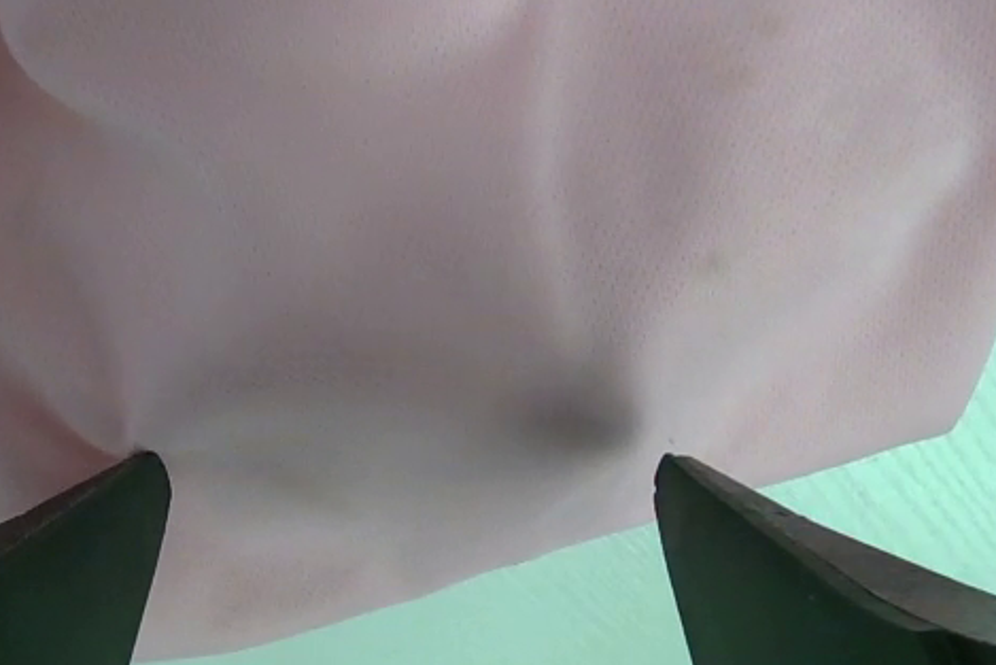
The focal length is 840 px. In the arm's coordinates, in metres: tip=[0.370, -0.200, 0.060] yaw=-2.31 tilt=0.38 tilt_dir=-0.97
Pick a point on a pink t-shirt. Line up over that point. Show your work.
Pink t-shirt: pixel (408, 194)
Going straight down, the gripper lands at: (399, 417)
Gap right in the image ≈ 0.002 m
Gap up in the image ≈ 0.045 m
Image right, in the arm's axes = (cos(yaw), sin(yaw)) = (cos(-2.31), sin(-2.31)) = (-0.674, -0.739)
Image up, in the arm's axes = (-sin(yaw), cos(yaw)) = (0.739, -0.674)
Move = gap right × image right + gap up × image up = 0.002 × (-0.674, -0.739) + 0.045 × (0.739, -0.674) = (0.032, -0.032) m
Goal = tip + move = (0.370, -0.200) + (0.032, -0.032) = (0.402, -0.232) m
Distance to move = √(0.032² + (-0.032)²) = 0.045 m
Lined up before the move (within 0.02 m)? 0.045 ≥ 0.02, so no
